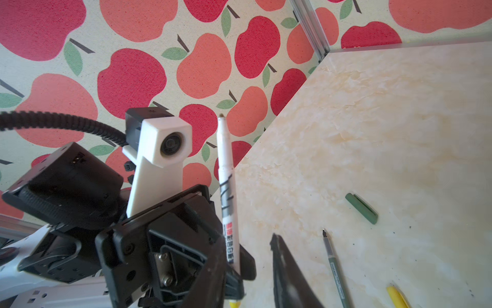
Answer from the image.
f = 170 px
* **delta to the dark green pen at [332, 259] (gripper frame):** Right by 0.140 metres, down by 0.196 metres, forward by 0.111 metres
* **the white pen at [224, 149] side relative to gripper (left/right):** Left
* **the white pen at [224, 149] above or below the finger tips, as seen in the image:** Above
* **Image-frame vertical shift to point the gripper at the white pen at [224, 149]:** Up
